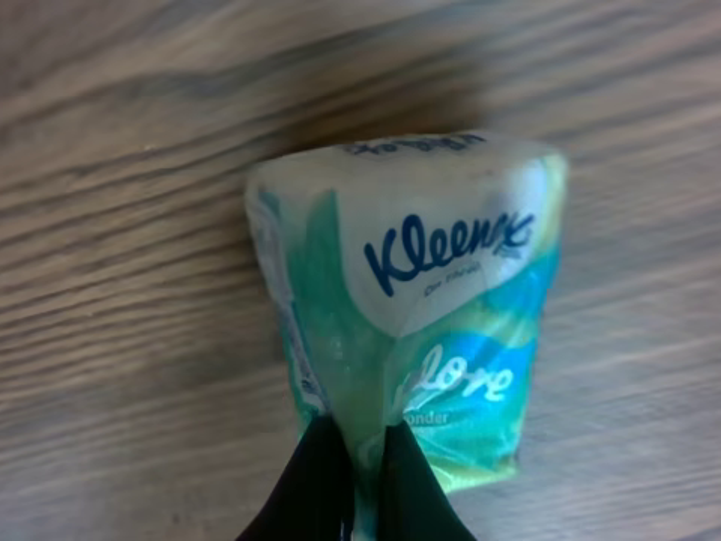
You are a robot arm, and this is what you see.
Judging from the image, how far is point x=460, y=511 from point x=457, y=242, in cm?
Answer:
I'd say 9.6 cm.
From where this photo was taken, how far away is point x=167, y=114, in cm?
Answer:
Looks like 10.6 cm.
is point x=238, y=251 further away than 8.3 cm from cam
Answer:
Yes.
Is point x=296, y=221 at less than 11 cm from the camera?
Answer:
Yes.
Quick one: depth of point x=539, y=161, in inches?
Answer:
About 3.6 in from the camera.
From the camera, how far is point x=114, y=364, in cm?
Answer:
Roughly 13.1 cm.
